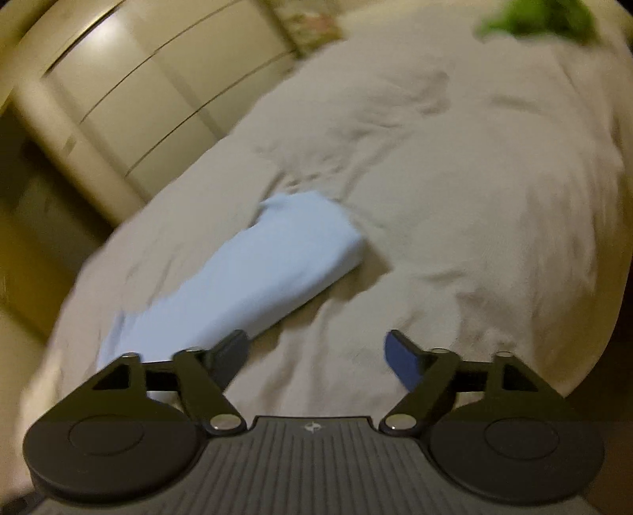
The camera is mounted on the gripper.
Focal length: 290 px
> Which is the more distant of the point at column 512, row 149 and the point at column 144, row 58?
the point at column 144, row 58
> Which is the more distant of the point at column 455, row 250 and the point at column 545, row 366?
the point at column 455, row 250
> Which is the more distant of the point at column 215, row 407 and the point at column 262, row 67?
the point at column 262, row 67
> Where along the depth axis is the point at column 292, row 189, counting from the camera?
~501 millimetres
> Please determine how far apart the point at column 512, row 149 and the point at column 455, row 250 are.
~158 millimetres
